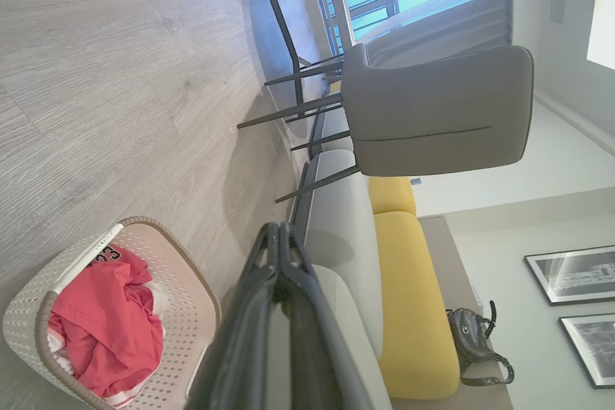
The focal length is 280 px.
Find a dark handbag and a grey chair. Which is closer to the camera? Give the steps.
Dark handbag: at (473, 338), depth ≈ 152.1 cm
Grey chair: at (434, 107), depth ≈ 86.4 cm
Comparison: 86.4 < 152.1
Closer: grey chair
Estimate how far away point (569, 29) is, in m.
2.540
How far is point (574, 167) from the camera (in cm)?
230.6
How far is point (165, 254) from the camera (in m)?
0.489
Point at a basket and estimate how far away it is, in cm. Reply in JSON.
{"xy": [23, 319], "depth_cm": 30.5}
